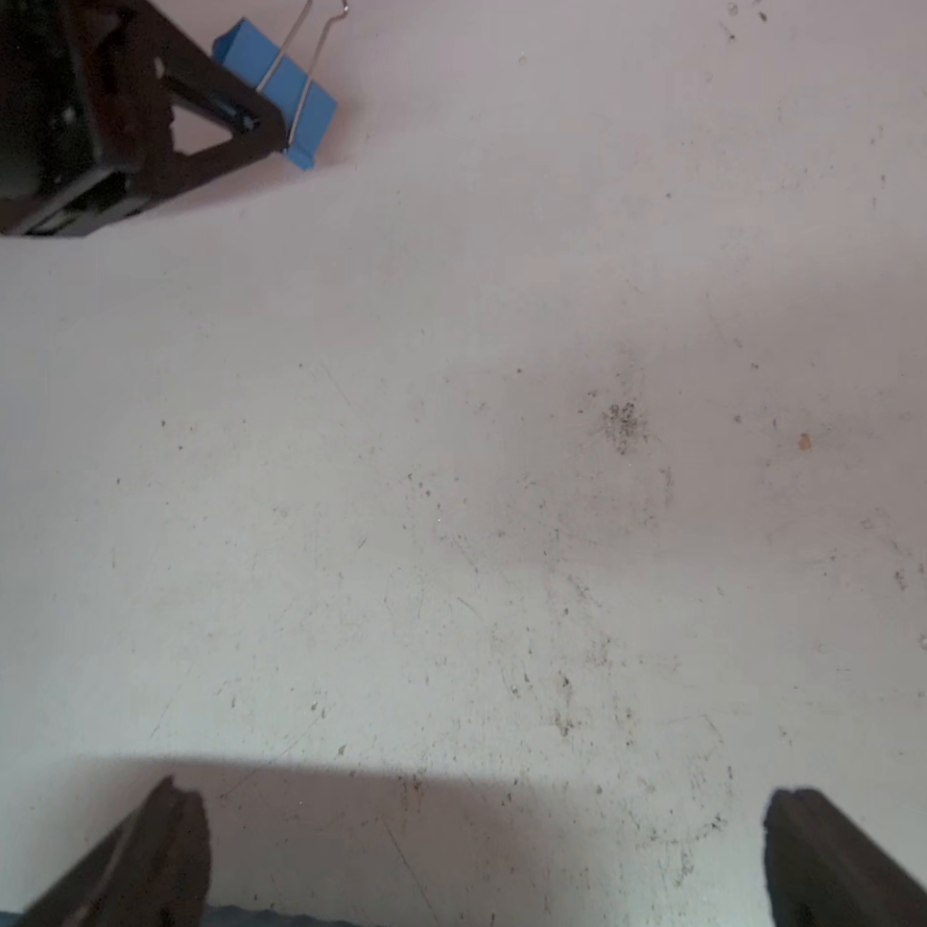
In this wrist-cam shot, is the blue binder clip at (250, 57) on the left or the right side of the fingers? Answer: left
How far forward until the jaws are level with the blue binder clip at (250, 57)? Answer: 26.9 cm
